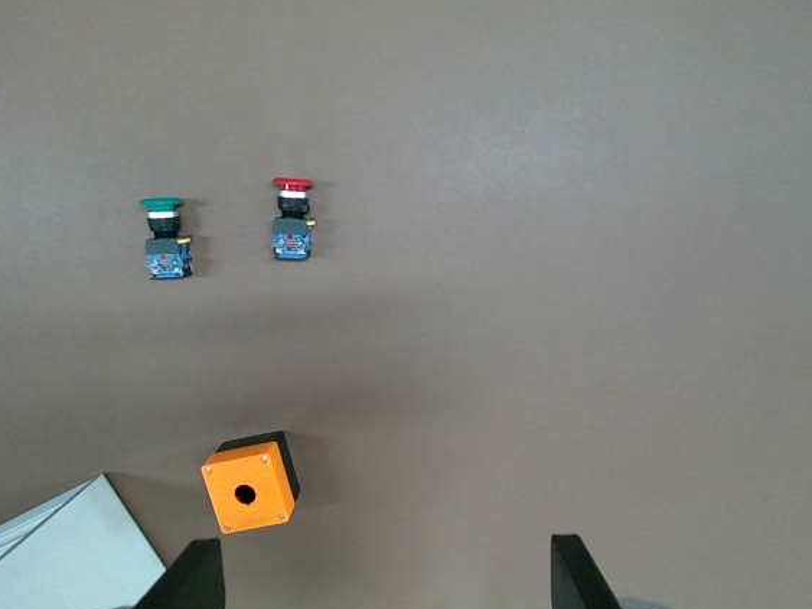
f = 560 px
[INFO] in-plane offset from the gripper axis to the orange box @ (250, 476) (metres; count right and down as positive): (-0.16, 0.12)
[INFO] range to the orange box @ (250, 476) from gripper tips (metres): 0.43
